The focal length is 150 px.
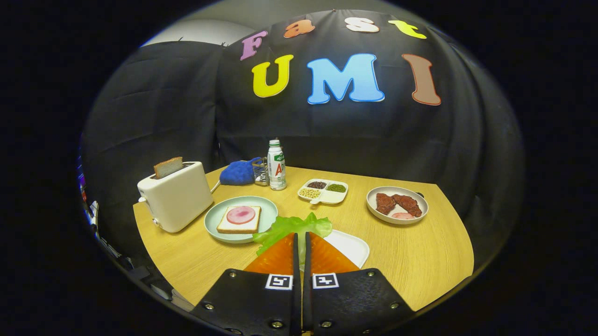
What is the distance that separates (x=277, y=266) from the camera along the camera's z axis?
0.271ft

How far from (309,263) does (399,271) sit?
242 millimetres

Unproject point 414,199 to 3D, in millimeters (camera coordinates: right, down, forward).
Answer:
(359, 93, 398)

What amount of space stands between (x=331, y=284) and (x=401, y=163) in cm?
64.4

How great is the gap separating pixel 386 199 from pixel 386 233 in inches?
5.87

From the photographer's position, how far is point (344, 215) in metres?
0.403

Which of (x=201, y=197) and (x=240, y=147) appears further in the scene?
(x=240, y=147)

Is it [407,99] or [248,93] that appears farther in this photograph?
[248,93]

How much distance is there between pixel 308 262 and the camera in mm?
89

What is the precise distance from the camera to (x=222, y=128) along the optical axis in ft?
3.342

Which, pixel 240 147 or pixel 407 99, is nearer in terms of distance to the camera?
pixel 407 99

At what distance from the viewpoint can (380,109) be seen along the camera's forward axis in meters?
0.508

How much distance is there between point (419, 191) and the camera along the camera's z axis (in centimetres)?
47.5

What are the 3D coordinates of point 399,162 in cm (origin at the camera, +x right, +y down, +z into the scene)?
(40.2, -5.8, 55.4)

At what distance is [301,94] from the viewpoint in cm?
64.9

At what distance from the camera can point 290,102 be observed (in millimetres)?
692

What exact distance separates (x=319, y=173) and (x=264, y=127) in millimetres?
436

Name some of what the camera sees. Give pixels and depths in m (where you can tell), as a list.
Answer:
- white toaster (180, 198): 0.319 m
- blue cloth (238, 172): 0.621 m
- leafy greens (292, 226)
- pale green plate (268, 207): 0.425 m
- round wooden table (420, 261)
- small bottle (276, 164): 0.533 m
